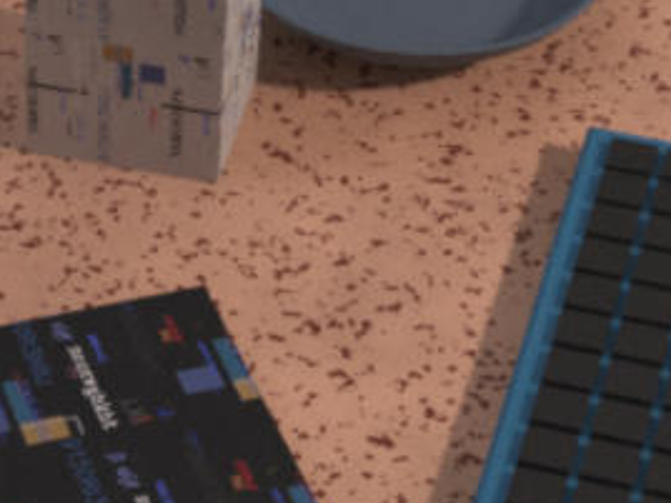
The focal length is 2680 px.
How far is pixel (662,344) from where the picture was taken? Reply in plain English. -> The z-distance from the camera to pixel (662,344) is 0.860m.
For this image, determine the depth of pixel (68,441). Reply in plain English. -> The distance between the lens and pixel (68,441) is 0.818m.
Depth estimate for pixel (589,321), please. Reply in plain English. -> Pixel (589,321) appears at a camera distance of 0.866m.
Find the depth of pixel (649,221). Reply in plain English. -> Relative to the camera, pixel (649,221) sits at a depth of 0.907m.
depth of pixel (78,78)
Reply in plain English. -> The distance between the lens and pixel (78,78) is 0.918m.
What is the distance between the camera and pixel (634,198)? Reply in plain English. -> The distance from the camera to pixel (634,198) is 0.916m.
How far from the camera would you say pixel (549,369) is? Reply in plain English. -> From where the picture was taken, pixel (549,369) is about 0.847m away.
